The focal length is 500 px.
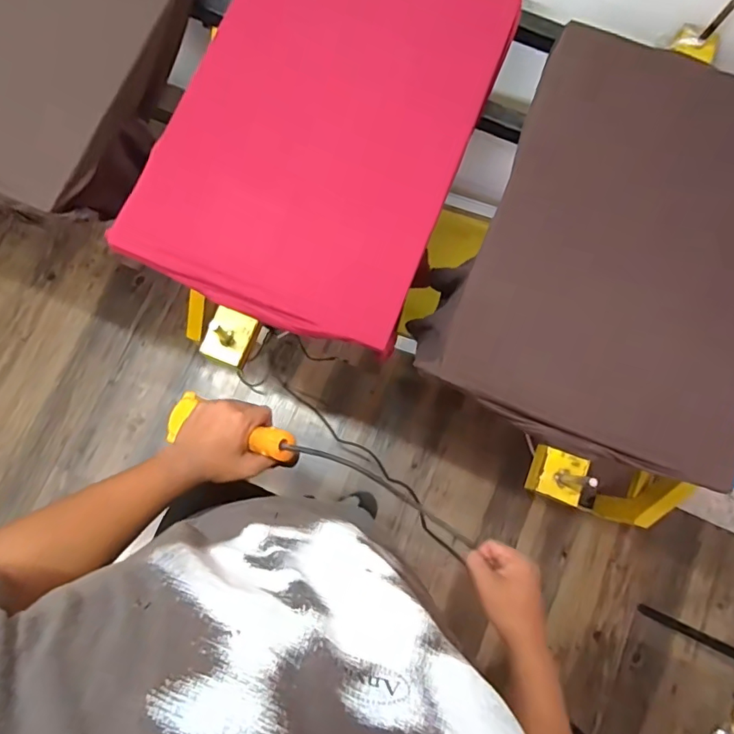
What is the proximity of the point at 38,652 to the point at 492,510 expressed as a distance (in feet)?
4.558

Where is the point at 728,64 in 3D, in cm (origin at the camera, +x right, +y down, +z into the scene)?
(61.5, -51.5, 87.7)

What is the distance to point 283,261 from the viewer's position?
691mm

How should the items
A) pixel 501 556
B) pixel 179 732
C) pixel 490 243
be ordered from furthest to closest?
1. pixel 490 243
2. pixel 501 556
3. pixel 179 732

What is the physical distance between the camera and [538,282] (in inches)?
28.39

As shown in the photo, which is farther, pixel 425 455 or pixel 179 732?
pixel 425 455

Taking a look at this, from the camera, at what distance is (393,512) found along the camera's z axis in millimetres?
1446

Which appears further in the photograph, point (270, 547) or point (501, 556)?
point (501, 556)

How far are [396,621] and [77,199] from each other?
0.713 metres

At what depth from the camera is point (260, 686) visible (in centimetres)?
23.2

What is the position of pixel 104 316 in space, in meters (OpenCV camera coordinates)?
(-0.800, -0.153, 1.492)

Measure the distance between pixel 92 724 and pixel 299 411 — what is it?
4.285 feet

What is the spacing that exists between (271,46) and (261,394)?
0.952 meters

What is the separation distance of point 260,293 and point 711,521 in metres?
1.503

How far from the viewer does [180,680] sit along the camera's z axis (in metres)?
0.215

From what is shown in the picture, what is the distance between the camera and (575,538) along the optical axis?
1.460m

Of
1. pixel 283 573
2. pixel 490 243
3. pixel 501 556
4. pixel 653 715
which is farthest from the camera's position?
pixel 653 715

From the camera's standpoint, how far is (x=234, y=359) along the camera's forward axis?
0.681 metres

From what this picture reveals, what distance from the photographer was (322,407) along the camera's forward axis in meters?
1.505

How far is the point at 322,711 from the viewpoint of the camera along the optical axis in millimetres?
239

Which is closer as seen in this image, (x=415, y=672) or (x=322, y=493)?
(x=415, y=672)

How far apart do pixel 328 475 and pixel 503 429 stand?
0.522m

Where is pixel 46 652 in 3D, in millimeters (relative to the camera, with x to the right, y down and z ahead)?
(-134, 119, 206)
